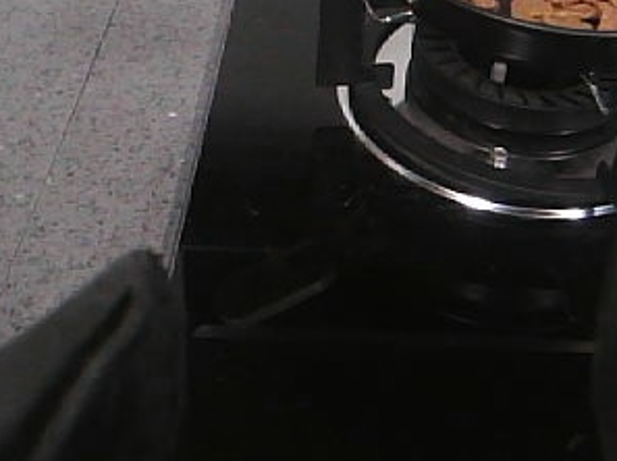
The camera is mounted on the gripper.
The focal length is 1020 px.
[request] Estimate how far from the lens point (406, 69) is. Reply in plain English.
[reply] Point (406, 69) appears at a camera distance of 18.2 in.
[request] Figure out whether point (165, 397) or point (441, 129) is nearer the camera. Reply in plain English.
[reply] Of point (441, 129) and point (165, 397), the one in front from the camera's view is point (165, 397).
[request] At what distance from the camera does point (98, 5) appear? Reply in plain English.
[reply] From the viewpoint of this photo, point (98, 5) is 21.2 in away.
[request] For this image, determine the depth of point (96, 322). Reply in plain English.
[reply] The scene depth at point (96, 322) is 3.9 in.
[request] In this image, is point (260, 385) over 27 in away from the camera? Reply YES or NO.
[reply] NO.
